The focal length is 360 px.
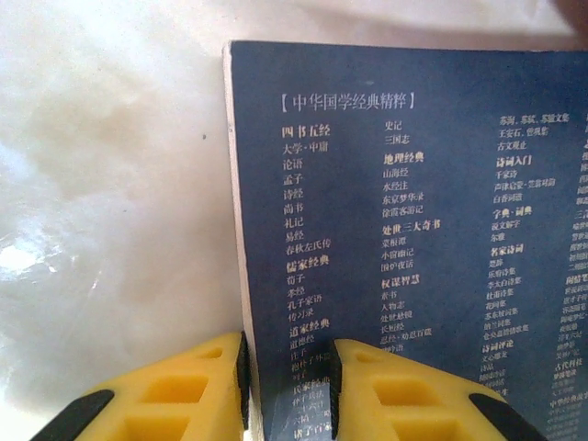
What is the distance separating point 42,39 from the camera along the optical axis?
2.93 inches

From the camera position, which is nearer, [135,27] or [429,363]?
[135,27]

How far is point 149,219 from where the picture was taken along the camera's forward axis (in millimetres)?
86

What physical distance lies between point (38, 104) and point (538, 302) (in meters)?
0.145

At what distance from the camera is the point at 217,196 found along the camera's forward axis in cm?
8.8

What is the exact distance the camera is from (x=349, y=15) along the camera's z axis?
0.286 feet

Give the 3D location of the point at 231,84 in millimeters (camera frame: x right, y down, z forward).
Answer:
(-12, -30, 76)

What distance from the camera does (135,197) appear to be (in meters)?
0.085

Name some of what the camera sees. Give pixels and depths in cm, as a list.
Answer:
- navy book [412,230]: 9.5 cm

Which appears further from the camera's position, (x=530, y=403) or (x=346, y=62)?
(x=530, y=403)

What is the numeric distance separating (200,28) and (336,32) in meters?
0.032

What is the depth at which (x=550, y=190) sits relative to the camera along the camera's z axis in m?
0.103

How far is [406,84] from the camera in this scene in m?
0.086

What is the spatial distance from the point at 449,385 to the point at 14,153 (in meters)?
0.101

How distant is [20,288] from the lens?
0.083 m

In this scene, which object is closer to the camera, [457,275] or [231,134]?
[231,134]

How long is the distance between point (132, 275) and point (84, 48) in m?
0.052

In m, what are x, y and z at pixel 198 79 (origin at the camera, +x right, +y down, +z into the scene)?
(-0.020, -0.033, 0.082)
